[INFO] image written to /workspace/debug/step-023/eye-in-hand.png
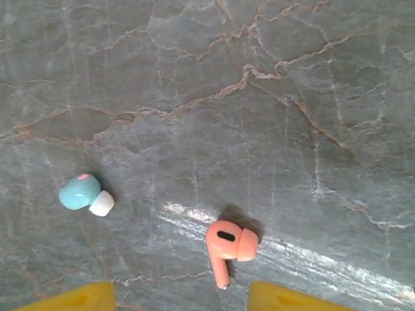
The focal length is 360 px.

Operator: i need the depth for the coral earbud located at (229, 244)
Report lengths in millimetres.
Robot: 143 mm
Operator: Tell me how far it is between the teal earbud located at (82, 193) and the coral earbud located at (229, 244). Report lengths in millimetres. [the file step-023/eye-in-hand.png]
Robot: 73 mm
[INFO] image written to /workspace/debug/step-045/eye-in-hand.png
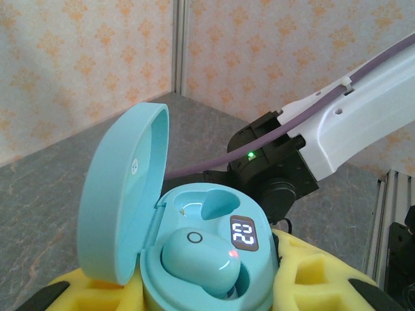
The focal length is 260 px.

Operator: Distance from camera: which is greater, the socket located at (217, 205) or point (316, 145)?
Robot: Point (316, 145)
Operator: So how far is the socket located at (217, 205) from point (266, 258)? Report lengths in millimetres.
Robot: 37 mm
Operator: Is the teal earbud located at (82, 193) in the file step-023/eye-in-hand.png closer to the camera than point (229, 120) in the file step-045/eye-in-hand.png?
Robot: Yes
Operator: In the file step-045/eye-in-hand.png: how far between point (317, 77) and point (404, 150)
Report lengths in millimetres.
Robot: 288 mm
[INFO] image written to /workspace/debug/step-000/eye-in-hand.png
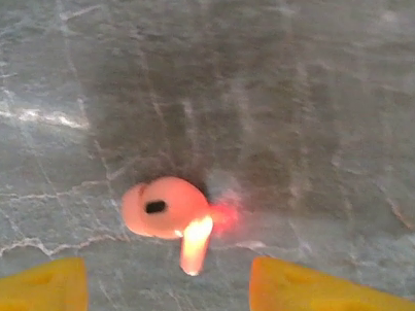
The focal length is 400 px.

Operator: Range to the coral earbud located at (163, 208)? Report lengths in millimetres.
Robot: 102 mm
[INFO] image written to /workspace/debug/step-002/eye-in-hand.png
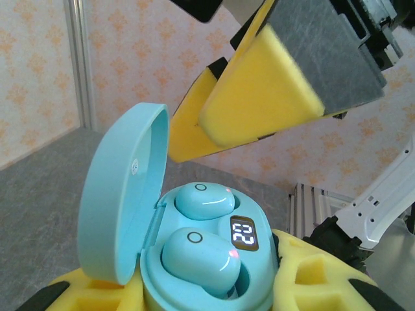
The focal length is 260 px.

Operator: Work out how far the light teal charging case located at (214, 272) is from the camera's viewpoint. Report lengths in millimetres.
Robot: 60 mm
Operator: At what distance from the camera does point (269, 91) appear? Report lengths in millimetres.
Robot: 82 mm
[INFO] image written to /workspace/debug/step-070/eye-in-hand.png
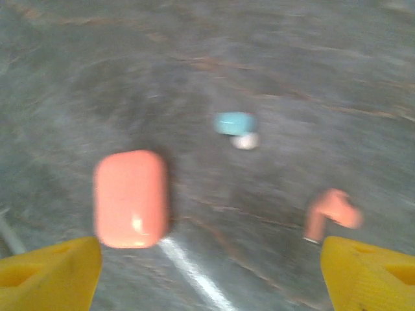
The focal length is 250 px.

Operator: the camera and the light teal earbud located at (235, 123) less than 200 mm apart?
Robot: Yes
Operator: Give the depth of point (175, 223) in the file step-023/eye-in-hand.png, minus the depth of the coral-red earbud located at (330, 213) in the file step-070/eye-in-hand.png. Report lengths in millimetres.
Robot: 27 mm
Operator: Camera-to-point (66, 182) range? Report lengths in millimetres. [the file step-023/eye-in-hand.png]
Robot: 181 mm
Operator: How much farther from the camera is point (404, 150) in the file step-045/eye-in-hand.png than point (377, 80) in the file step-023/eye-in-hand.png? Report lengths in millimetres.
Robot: 521 mm
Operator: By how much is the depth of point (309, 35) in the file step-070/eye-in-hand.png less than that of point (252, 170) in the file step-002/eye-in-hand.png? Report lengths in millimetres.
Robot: 631 mm
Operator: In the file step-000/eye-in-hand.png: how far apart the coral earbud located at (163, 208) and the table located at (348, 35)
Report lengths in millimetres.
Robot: 59 mm
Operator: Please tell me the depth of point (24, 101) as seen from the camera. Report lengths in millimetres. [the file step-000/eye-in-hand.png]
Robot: 99 mm
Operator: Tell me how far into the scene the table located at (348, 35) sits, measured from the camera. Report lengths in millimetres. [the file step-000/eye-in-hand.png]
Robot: 89 mm
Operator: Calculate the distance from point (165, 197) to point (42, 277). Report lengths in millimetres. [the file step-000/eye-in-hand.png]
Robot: 35 mm
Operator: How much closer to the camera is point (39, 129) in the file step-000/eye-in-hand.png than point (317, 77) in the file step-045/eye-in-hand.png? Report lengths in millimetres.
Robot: 579 mm
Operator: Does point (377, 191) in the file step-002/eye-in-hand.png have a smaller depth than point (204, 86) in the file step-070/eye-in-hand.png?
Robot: No
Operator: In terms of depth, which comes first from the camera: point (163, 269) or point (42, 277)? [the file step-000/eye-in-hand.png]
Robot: Point (42, 277)
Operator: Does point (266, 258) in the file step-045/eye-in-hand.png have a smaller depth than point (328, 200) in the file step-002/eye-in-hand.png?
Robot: Yes
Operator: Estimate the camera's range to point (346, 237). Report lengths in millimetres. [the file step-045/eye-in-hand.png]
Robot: 491 mm
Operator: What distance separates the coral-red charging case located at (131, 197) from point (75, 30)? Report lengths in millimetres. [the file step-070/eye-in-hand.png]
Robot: 147 mm
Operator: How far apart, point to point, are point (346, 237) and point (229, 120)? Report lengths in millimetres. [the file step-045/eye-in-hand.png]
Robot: 462 mm
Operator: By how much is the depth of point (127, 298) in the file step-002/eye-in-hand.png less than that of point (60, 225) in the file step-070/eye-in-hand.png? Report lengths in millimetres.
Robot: 124 mm
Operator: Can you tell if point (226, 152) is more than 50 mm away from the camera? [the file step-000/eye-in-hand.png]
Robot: Yes
